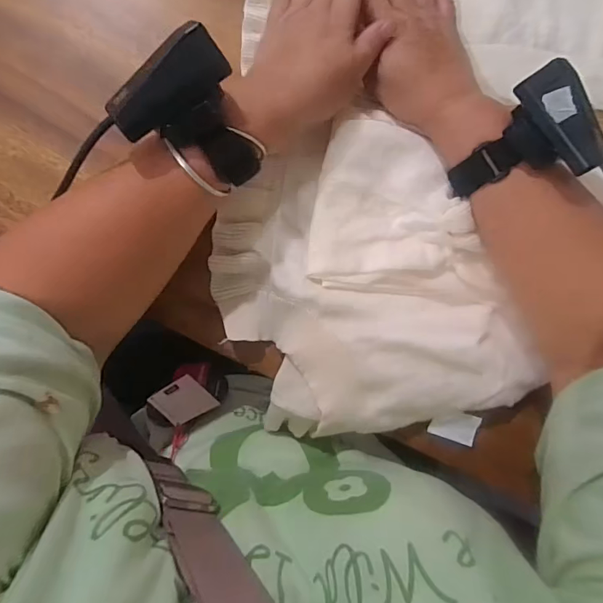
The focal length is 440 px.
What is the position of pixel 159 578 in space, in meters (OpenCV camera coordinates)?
(-0.061, 0.117, 0.202)

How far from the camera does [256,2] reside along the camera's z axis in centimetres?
33.0

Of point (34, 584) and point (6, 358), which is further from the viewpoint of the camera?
point (6, 358)

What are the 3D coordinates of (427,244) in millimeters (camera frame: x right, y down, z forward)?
(93, -43, 326)

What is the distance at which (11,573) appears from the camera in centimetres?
17.3

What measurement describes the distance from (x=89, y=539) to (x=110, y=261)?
13.0 cm

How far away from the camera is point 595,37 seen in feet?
1.125

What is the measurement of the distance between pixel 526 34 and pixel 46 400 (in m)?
0.421

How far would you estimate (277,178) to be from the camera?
12.97 inches

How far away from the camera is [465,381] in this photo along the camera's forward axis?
1.085ft

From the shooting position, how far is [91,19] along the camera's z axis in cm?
32.5

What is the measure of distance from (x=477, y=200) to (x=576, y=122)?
0.075 metres

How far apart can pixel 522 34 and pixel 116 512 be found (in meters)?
0.430

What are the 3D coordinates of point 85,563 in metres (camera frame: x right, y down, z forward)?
(-0.087, 0.103, 0.189)

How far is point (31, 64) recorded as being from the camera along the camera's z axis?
31.8 cm

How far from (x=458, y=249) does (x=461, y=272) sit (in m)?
0.017

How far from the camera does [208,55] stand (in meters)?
0.223

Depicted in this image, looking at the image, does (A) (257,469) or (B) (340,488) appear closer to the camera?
(B) (340,488)

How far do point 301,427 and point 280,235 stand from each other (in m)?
0.147

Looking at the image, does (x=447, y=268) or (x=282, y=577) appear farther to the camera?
(x=447, y=268)

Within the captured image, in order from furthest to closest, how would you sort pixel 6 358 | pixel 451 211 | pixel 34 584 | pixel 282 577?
pixel 451 211 → pixel 282 577 → pixel 6 358 → pixel 34 584

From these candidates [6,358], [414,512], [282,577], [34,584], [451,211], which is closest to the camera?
[34,584]

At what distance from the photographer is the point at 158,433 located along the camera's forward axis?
0.362 meters
